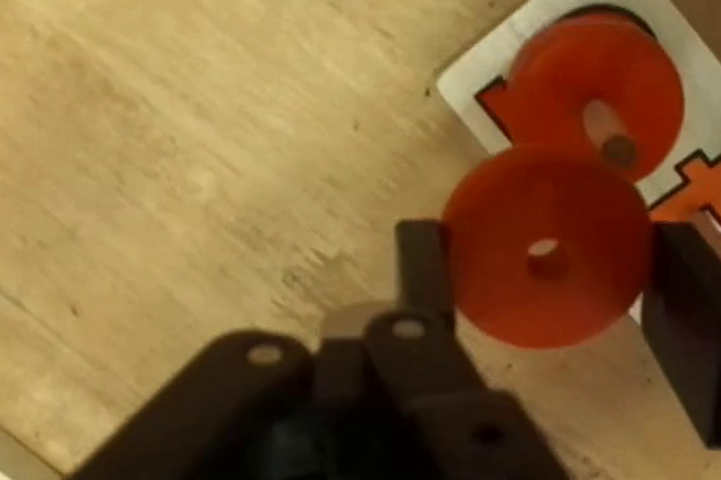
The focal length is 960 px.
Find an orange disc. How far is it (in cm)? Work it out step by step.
Position in the image: (548, 223)
Opposite edges: (537, 149), (562, 345)
Apparent span = √((562 - 537)² + (345 - 149)²) = 198 px
Real span ≈ 3.5 cm
Depth = focal length · real span / apparent span = 960 · 3.5 / 198 = 17.0 cm
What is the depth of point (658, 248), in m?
0.16
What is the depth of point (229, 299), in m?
0.26
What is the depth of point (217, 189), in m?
0.25
